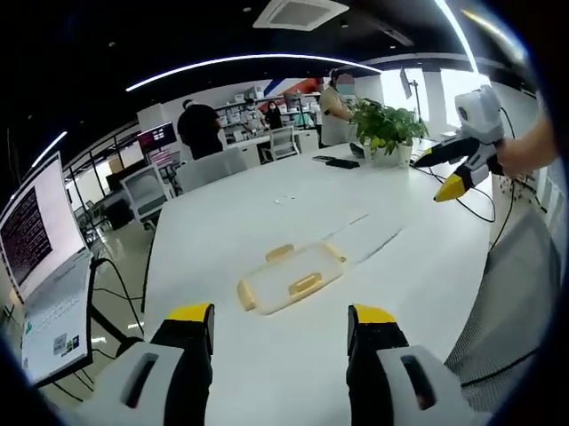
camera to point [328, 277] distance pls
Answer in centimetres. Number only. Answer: 31.6
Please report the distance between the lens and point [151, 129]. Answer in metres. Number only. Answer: 2.314
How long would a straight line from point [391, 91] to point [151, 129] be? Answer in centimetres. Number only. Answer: 673.4
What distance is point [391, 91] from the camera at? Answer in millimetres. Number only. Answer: 4338
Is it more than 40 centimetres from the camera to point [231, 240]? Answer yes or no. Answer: yes
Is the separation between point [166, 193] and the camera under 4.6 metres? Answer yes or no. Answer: yes
